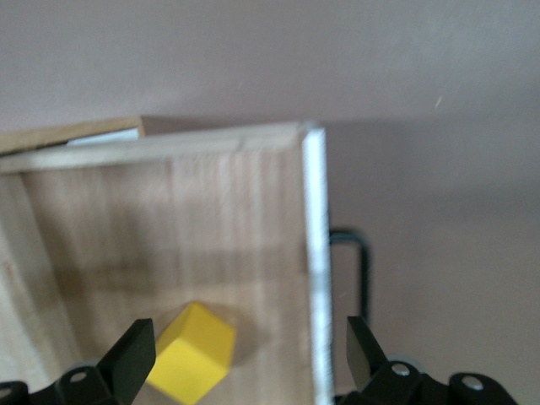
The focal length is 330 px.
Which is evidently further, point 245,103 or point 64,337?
point 245,103

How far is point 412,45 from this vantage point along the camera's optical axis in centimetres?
30.7

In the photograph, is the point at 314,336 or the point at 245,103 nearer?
the point at 314,336

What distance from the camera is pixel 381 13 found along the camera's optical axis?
0.991ft

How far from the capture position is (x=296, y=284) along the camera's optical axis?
0.28 meters

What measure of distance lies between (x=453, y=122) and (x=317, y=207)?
224 millimetres

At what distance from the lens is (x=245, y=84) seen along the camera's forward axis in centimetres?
33.6

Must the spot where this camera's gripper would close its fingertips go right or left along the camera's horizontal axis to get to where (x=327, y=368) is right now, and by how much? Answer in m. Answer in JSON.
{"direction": "right", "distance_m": 0.049}

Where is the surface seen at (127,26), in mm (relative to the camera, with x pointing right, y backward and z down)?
(-148, -331, -182)

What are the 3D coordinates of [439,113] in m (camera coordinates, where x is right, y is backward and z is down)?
(0.166, -0.322, -0.090)

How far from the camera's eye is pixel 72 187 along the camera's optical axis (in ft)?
0.83

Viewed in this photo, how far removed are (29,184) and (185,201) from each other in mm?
121

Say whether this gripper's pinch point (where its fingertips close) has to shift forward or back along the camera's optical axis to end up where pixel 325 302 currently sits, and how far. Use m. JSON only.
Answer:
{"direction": "forward", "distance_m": 0.039}

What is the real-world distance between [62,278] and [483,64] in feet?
1.40

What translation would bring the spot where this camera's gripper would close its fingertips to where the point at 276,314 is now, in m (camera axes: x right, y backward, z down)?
(0.015, -0.124, 0.038)

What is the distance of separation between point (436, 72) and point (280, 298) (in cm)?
25.9

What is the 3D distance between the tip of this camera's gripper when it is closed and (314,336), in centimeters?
6.7

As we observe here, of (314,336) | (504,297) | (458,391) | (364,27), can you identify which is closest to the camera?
(458,391)

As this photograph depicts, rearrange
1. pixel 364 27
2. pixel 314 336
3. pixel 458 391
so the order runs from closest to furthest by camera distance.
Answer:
pixel 458 391 → pixel 314 336 → pixel 364 27

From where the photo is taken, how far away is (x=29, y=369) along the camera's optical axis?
8.15 inches

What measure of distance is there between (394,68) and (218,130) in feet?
0.62

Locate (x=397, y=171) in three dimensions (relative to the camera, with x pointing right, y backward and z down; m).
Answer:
(0.133, -0.345, -0.034)

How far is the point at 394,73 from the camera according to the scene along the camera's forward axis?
0.32 metres

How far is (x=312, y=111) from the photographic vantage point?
0.34m

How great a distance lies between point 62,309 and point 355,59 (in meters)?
0.36

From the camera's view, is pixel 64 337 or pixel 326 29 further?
pixel 326 29

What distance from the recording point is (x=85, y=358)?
303 mm
